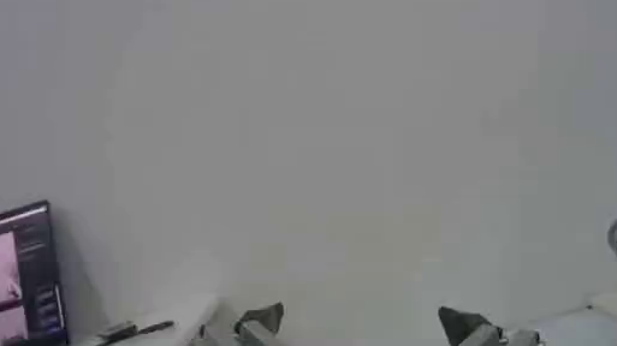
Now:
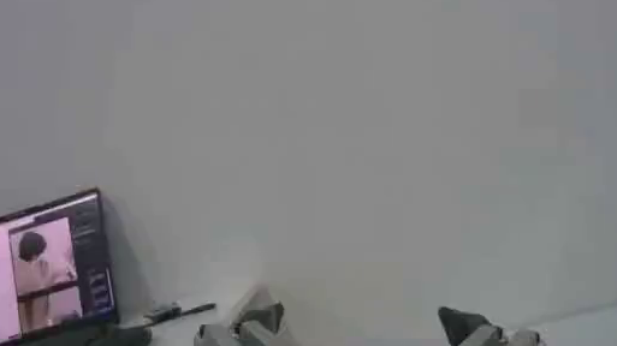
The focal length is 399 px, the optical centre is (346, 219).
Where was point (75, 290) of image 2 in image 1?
[19, 309]
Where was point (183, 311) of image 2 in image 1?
[138, 330]
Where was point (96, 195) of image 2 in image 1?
[46, 207]
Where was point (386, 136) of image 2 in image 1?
[350, 147]
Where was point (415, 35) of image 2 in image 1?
[377, 47]
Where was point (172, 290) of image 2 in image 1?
[126, 308]
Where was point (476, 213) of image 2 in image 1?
[440, 224]
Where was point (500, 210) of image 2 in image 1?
[463, 221]
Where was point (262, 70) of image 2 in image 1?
[223, 79]
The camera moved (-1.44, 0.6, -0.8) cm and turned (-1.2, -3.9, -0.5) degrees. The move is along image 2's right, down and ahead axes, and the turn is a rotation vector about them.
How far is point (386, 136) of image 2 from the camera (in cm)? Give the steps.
Same point in image 1: (350, 147)
Lens distortion: small
Without the rotation = (350, 147) rotated by (1.2, 3.9, 0.5) degrees = (378, 138)
Disparity in x = 378 - 386 = -8 px, too small to triangulate
Depth by eye ≈ 66.4 cm
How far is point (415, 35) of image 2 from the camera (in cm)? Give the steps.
Same point in image 1: (377, 47)
Lens distortion: small
Without the rotation = (377, 47) rotated by (1.2, 3.9, 0.5) degrees = (407, 36)
Disparity in x = 407 - 415 = -8 px, too small to triangulate
Depth by eye ≈ 63.3 cm
